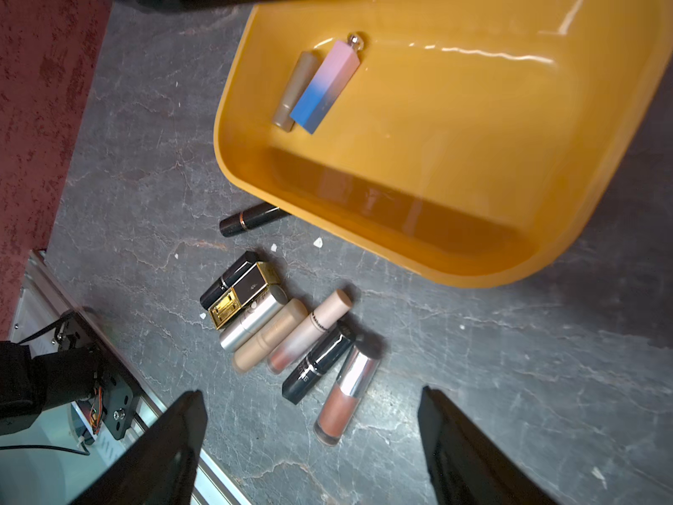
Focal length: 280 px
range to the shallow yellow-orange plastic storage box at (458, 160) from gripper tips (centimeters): 18.7
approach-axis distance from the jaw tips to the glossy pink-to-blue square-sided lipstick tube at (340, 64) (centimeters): 20.9
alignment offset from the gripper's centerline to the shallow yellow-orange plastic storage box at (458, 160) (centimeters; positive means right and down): [+10.6, -4.8]
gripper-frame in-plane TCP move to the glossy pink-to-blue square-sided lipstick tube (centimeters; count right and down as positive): [+2.4, -10.9]
